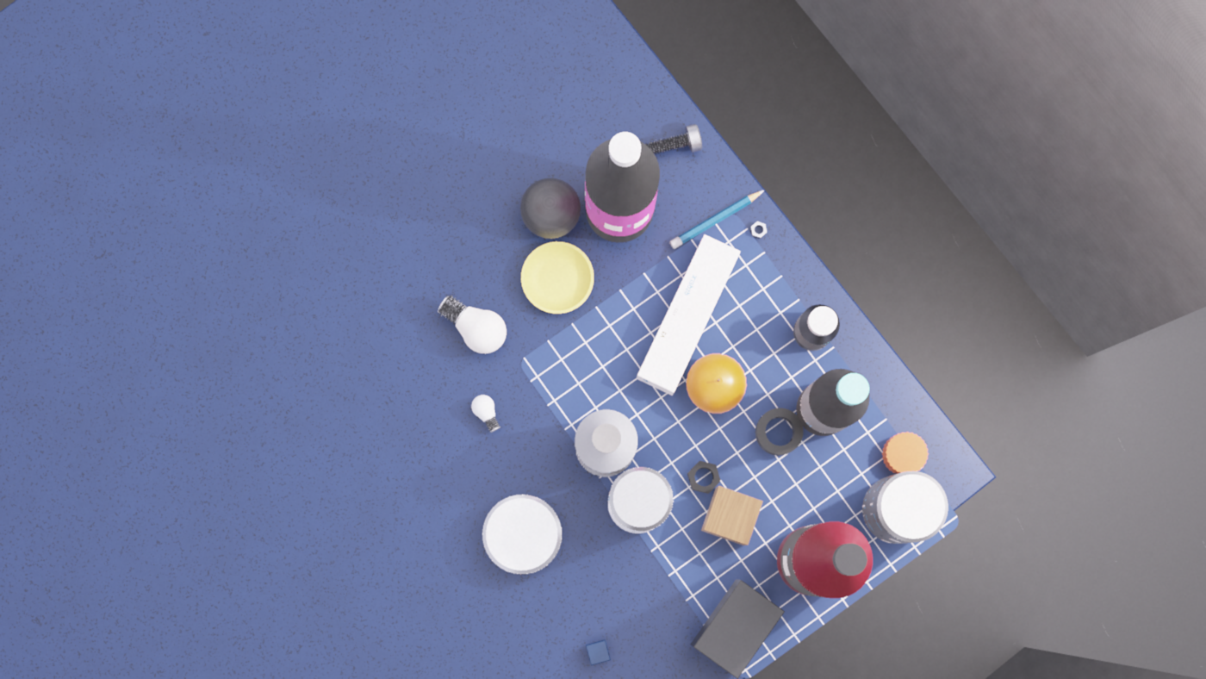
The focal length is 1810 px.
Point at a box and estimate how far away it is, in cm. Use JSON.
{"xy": [737, 628], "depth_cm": 190.9}
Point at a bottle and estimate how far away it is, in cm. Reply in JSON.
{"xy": [606, 443], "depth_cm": 186.4}
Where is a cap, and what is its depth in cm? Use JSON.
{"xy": [904, 452], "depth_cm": 197.6}
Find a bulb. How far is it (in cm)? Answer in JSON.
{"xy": [486, 411], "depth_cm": 198.3}
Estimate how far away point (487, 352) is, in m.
1.987
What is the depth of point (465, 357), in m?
2.012
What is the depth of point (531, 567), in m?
1.949
